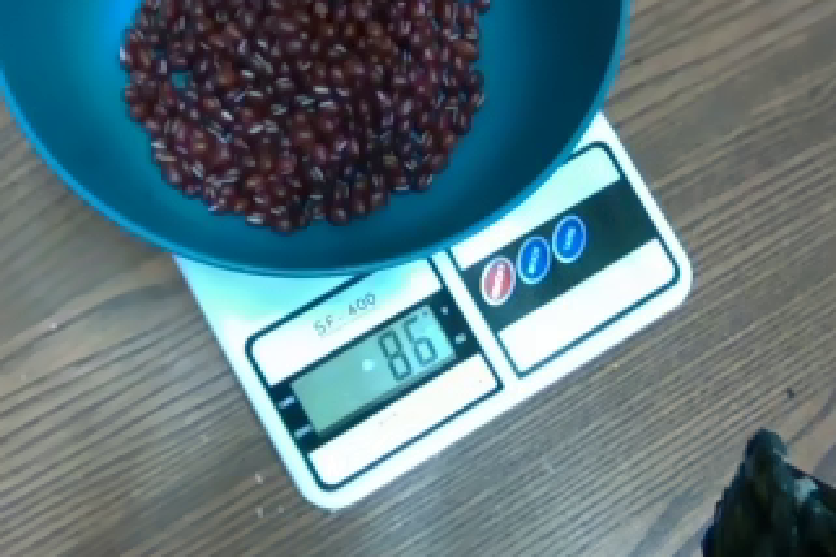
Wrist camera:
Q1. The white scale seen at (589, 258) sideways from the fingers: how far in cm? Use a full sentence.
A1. The left/right gap between the gripper fingers and the white scale seen at (589, 258) measures 9 cm to the right.

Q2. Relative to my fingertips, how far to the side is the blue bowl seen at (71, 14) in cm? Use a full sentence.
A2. In the left-right direction, the blue bowl seen at (71, 14) is displaced from the claw by 8 cm to the left.

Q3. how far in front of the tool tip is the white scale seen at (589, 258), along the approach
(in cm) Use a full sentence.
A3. In the gripper's forward direction, the gap from the tips to the white scale seen at (589, 258) measures 18 cm.

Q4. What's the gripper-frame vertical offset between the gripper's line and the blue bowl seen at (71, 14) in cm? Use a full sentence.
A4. In the eye-in-hand camera, the up/down gap between the gripper's aim and the blue bowl seen at (71, 14) is 1 cm up.

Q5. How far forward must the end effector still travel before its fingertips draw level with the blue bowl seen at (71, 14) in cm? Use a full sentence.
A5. The axial distance from the jaws to the blue bowl seen at (71, 14) is 18 cm.

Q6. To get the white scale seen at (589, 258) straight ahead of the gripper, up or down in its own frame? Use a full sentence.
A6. In the end effector's frame, the vertical direction toward the white scale seen at (589, 258) is down.

